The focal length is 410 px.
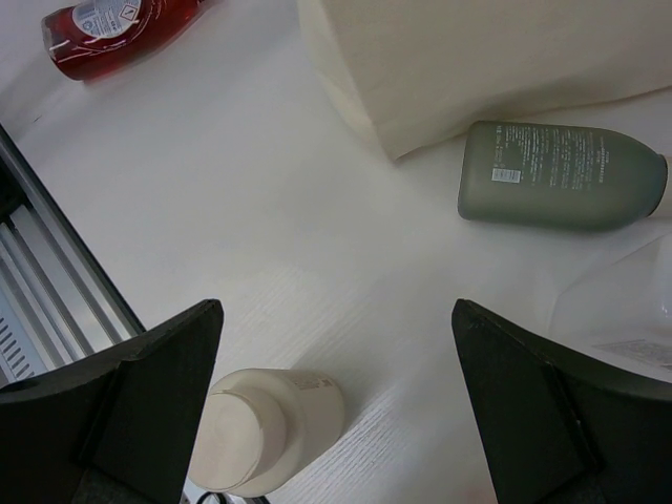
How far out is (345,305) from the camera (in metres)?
0.363

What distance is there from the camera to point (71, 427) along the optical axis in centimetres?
6.9

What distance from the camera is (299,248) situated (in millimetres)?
386

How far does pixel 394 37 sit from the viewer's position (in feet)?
0.734

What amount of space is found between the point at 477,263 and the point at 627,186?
120mm

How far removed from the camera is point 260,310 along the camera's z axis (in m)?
0.378

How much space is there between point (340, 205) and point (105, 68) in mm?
347

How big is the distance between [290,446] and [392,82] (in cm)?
22.1

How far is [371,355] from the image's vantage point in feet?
1.140

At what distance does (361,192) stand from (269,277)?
0.386 feet

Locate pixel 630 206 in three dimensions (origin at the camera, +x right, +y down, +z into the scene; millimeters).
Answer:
(210, -36, 294)

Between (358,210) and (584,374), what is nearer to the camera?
(584,374)

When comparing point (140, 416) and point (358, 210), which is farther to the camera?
point (358, 210)

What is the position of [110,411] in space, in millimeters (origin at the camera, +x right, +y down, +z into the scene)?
(-46, 31, 81)

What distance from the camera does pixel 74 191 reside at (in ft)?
1.512

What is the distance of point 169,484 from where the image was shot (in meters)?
0.107

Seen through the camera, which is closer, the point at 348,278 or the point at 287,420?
the point at 287,420

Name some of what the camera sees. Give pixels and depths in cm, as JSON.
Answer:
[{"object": "squat cream plastic bottle", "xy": [269, 424], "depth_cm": 20.5}]
